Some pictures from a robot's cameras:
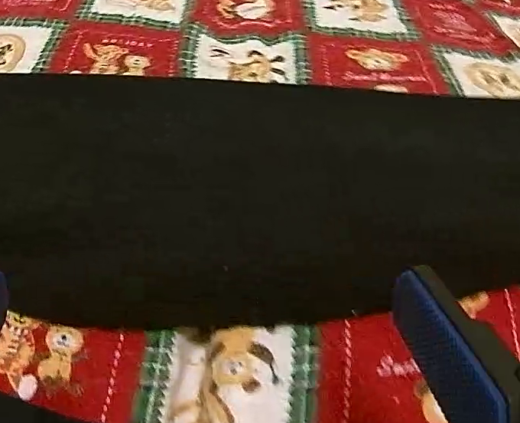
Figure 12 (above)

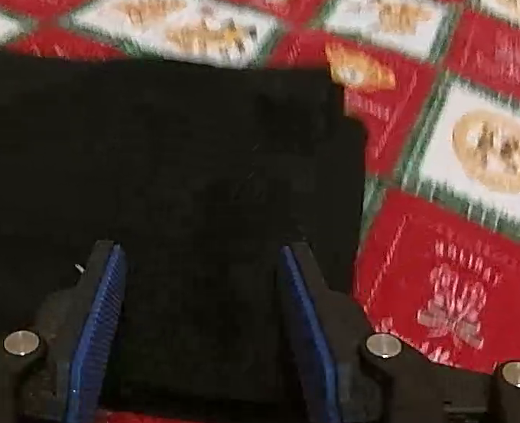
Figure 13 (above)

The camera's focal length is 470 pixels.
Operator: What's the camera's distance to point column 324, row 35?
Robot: 277mm.
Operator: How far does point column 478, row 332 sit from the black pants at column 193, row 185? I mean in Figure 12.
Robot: 156mm.
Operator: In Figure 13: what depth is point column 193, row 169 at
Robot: 160mm.
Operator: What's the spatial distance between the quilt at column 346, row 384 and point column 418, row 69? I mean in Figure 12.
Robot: 222mm.
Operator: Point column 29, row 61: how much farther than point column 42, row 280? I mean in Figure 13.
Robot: 66mm.
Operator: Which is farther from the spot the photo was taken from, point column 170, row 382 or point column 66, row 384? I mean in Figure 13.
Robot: Point column 170, row 382.
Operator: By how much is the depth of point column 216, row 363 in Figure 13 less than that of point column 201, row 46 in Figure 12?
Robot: 186mm.
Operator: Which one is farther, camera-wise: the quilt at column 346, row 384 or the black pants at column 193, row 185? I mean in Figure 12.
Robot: The black pants.
